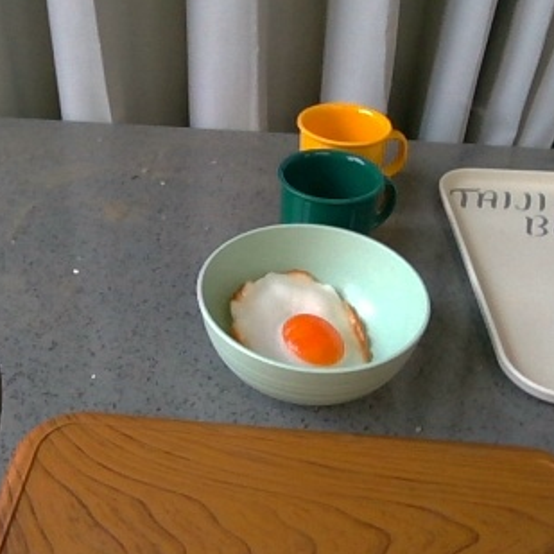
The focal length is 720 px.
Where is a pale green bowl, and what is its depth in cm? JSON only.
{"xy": [380, 284], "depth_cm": 43.8}
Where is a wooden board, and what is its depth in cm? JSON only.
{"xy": [137, 528], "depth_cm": 32.4}
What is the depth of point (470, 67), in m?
0.650
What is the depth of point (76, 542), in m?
0.318
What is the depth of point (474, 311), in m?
0.474
